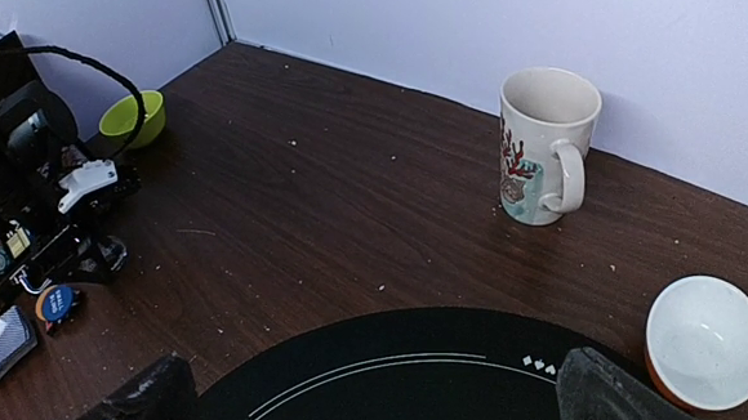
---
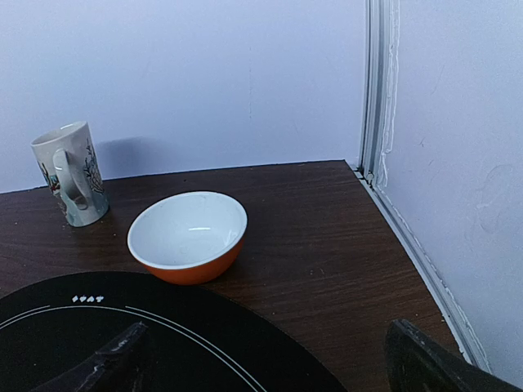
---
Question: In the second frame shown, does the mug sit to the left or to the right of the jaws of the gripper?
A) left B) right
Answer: A

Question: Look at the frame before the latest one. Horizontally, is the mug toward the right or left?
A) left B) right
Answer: B

